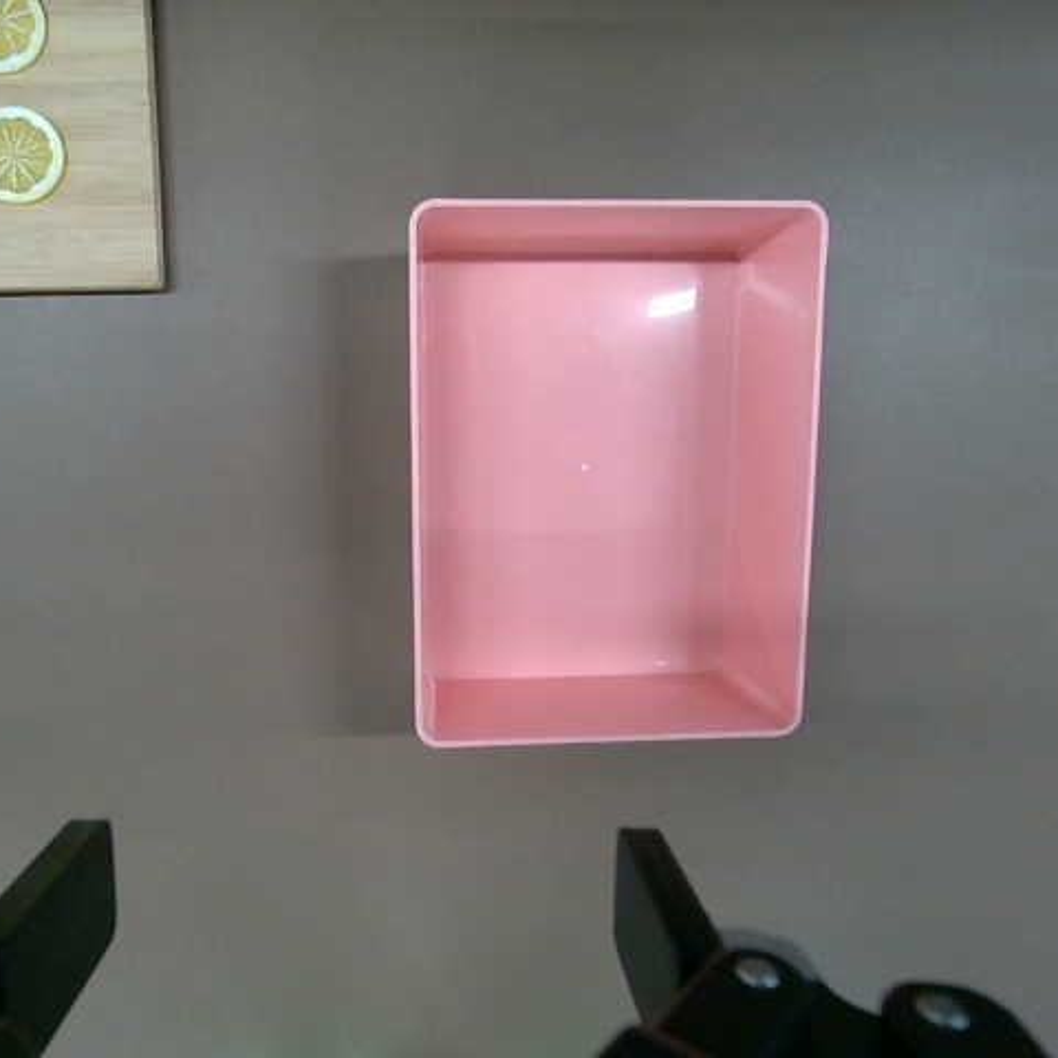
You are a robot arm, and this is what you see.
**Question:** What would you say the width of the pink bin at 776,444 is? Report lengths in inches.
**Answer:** Around 9.9 in, I'd say.

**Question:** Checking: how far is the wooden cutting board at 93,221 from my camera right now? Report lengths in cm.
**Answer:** The depth is 55.4 cm.

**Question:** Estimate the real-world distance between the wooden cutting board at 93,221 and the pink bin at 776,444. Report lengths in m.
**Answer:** ~0.465 m

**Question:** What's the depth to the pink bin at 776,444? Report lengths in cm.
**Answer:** The depth is 54.3 cm.

